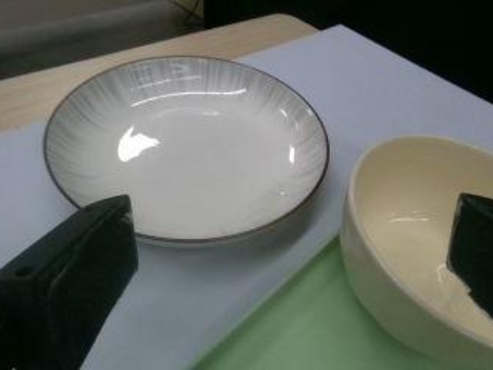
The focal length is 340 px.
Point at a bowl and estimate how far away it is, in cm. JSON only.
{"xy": [185, 133], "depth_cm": 25.6}
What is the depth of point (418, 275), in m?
0.199
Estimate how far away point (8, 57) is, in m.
1.240
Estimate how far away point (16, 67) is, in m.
1.275
